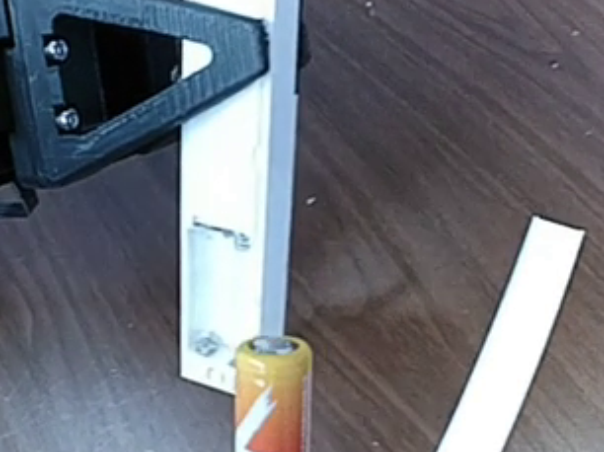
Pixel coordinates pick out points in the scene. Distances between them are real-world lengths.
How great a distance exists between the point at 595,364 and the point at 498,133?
0.477ft

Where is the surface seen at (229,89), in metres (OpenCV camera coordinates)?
(-0.020, -0.037, 0.180)

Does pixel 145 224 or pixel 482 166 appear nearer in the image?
pixel 482 166

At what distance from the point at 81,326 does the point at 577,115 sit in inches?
13.03

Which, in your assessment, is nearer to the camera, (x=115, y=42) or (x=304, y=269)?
(x=115, y=42)

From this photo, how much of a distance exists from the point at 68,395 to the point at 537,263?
28.7 centimetres

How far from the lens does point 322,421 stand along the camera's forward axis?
1.128 ft

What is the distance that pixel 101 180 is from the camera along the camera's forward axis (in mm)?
451

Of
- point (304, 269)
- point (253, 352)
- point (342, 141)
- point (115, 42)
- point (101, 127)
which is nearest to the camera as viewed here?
point (253, 352)

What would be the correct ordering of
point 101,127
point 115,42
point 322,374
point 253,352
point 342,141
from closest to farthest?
point 253,352 → point 101,127 → point 115,42 → point 322,374 → point 342,141

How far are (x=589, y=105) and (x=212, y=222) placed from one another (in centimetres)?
27.0

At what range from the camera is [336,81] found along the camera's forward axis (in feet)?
1.406

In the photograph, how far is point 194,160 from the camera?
0.650 ft

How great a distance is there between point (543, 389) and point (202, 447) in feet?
0.604

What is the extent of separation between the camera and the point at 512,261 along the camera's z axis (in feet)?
1.146

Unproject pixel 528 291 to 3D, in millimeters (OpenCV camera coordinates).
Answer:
(119, 35, 339)

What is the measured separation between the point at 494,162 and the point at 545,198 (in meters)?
0.037

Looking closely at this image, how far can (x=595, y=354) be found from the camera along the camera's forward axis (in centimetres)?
31.7

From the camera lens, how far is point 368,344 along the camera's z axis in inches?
13.96

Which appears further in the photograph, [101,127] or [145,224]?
[145,224]

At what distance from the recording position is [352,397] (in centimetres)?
34.5

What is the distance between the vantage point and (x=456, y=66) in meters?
0.408

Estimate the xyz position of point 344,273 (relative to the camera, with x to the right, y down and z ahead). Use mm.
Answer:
(24, 26, 374)
